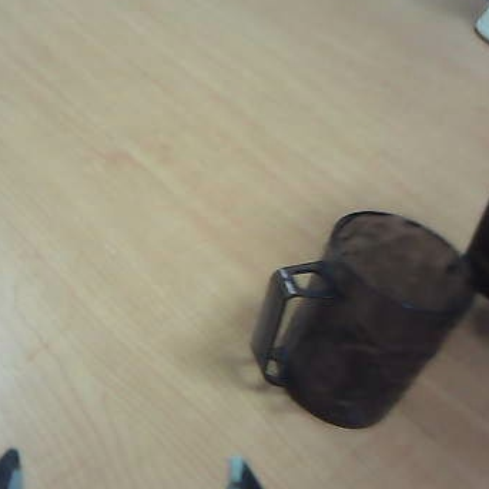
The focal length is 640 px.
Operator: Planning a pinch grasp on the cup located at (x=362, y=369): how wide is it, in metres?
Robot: 0.08 m
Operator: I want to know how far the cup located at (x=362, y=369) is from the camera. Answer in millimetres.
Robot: 328 mm
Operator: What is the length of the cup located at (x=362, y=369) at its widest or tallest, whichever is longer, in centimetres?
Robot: 12 cm
